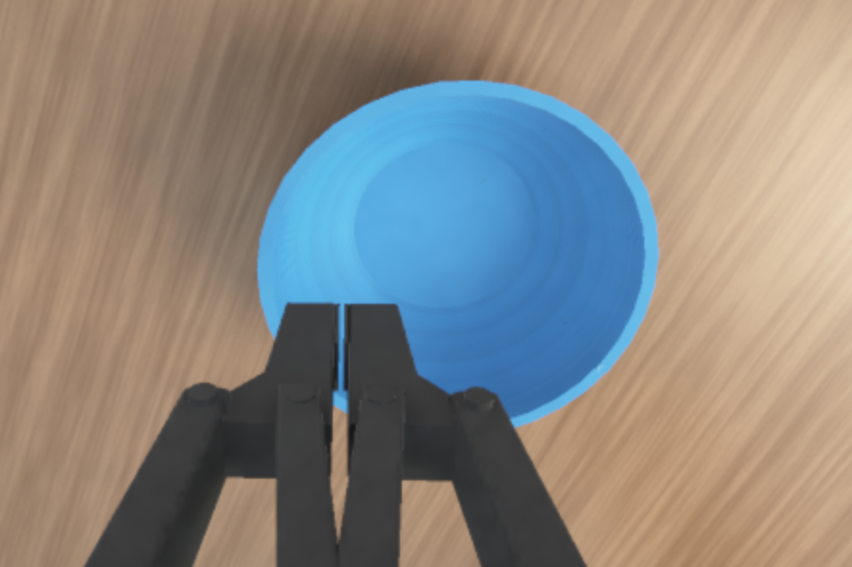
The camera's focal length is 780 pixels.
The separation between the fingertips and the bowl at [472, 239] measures 6.3 cm.
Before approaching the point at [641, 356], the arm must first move 8.6 cm right and 4.4 cm down.
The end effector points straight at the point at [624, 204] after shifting 6.4 cm right and 1.4 cm up.
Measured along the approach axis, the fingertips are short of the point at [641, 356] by 5.6 cm.
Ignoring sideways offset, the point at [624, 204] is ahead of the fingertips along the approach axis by 3.1 cm.
